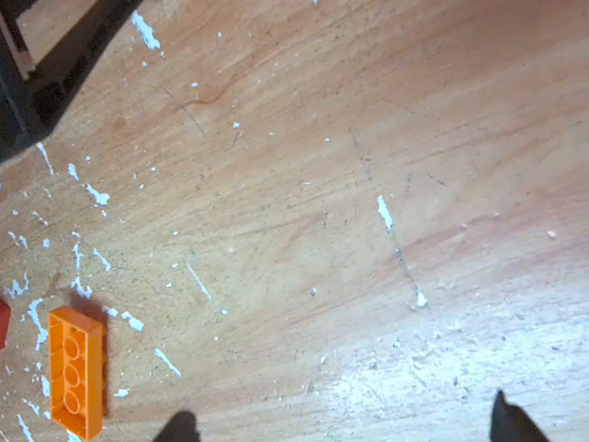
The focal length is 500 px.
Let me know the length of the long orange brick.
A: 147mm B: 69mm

B

